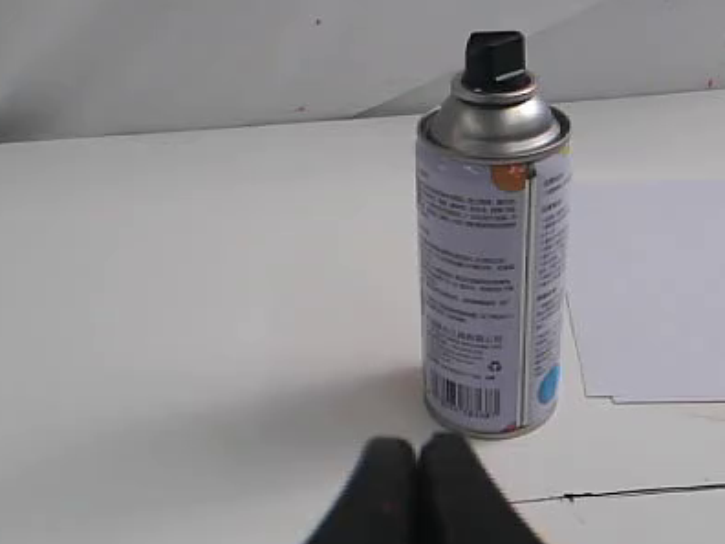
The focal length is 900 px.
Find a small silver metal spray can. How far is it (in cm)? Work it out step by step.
Location: (491, 273)
Opposite edges: (493, 32), (493, 438)
Size in pixels = 438 − 32 = 406 px
Physical size ≈ 16.5 cm
Depth = focal length × physical size / size in pixels = 900 × 16.5 / 406 = 36.6 cm
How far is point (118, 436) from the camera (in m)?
0.40
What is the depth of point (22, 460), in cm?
38.9
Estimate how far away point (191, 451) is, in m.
0.39
